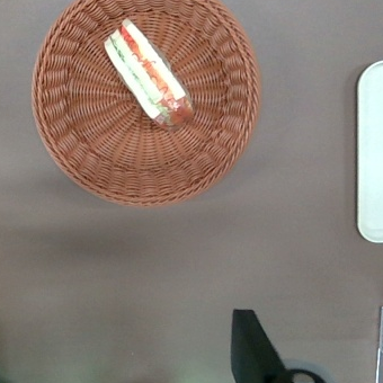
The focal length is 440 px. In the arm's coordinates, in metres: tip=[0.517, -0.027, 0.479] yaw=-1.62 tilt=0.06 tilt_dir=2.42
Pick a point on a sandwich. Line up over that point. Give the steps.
Sandwich: pixel (148, 73)
Where the gripper would land: (141, 142)
Error right in the picture ≈ 0.011 m
Error up in the picture ≈ 0.094 m
Picture right, in the arm's axes = (cos(yaw), sin(yaw)) = (cos(-1.62), sin(-1.62)) = (-0.049, -0.999)
Picture up, in the arm's axes = (-sin(yaw), cos(yaw)) = (0.999, -0.049)
Move = error right * picture right + error up * picture up = 0.011 * (-0.049, -0.999) + 0.094 * (0.999, -0.049) = (0.093, -0.016) m
Goal = tip + move = (0.517, -0.027) + (0.093, -0.016) = (0.610, -0.043) m
Distance to move = sqrt(0.093^2 + (-0.016)^2) = 0.094 m
Lined up already (within 0.02 m)? 0.094 >= 0.02, so no
